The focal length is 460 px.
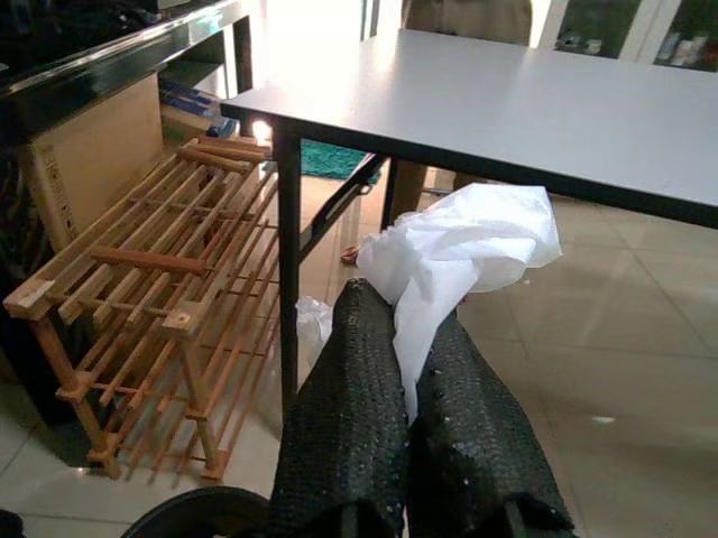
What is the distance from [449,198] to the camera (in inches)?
3.51

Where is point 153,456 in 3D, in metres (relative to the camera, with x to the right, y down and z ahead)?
(-0.387, 0.369, 0.865)

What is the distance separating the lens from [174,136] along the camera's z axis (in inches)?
43.13

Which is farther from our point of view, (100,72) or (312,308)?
(100,72)

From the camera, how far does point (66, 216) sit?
701mm

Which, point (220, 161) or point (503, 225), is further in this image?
point (220, 161)

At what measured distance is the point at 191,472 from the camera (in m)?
0.843

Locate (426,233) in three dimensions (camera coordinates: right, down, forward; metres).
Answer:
(0.013, -0.005, 0.079)

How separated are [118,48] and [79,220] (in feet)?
0.984

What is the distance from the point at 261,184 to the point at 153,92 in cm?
33.4

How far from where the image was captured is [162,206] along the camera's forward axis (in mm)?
765

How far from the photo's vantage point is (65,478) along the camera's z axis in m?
0.818

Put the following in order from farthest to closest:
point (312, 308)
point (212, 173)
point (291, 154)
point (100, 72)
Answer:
point (212, 173), point (100, 72), point (291, 154), point (312, 308)

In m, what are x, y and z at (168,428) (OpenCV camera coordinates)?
(-0.374, 0.330, 0.907)

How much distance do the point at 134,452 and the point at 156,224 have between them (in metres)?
0.408

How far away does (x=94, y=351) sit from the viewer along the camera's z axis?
728mm

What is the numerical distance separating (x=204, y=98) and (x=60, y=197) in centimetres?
63.0

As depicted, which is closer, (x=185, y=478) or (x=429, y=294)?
(x=429, y=294)

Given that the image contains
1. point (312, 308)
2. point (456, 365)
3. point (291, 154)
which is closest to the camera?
point (456, 365)

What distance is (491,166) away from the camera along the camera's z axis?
16.70 inches

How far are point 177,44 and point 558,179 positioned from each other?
0.913 metres

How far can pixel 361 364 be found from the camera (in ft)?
0.202
